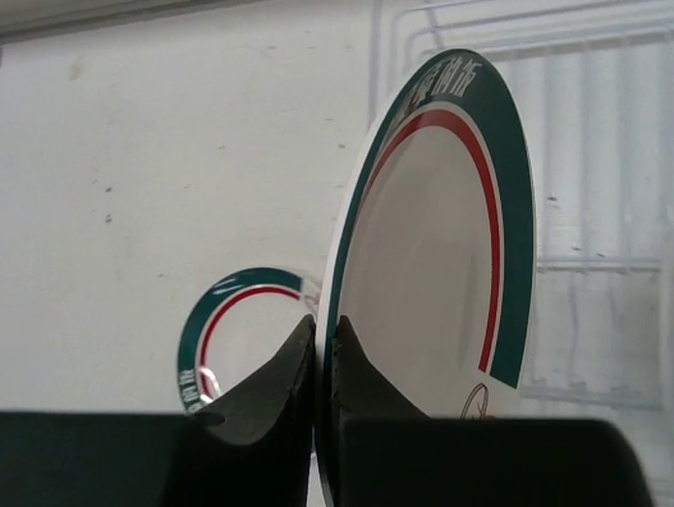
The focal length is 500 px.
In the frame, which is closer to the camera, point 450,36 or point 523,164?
point 523,164

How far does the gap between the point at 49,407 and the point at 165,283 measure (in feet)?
0.76

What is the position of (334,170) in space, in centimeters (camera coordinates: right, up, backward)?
(-0.2, 8.3, -51.3)

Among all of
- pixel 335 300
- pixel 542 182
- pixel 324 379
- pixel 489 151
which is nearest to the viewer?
pixel 324 379

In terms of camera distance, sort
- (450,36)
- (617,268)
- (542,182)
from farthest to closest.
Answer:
(450,36) → (542,182) → (617,268)

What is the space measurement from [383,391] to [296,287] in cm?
41.4

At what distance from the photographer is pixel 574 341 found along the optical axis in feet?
1.35

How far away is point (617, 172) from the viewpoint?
0.42 meters

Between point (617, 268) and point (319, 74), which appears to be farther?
point (319, 74)

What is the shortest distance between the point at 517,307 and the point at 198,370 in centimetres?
37.7

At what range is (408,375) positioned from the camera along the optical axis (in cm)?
19.4

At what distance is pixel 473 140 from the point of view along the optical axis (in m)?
0.21

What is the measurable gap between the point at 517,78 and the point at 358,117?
0.504ft

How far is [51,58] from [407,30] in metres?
0.50

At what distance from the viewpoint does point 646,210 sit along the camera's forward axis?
40.4 centimetres

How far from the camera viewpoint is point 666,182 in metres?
0.40

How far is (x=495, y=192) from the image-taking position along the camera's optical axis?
0.760 ft

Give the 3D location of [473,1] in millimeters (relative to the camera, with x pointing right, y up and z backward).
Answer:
(131, 239, -480)

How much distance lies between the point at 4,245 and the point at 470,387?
0.69 meters

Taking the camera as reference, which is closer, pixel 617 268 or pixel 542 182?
pixel 617 268

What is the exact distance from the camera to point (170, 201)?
587 millimetres

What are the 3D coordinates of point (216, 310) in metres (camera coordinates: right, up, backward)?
(-0.127, -0.060, -0.530)

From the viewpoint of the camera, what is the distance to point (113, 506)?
3.0 cm
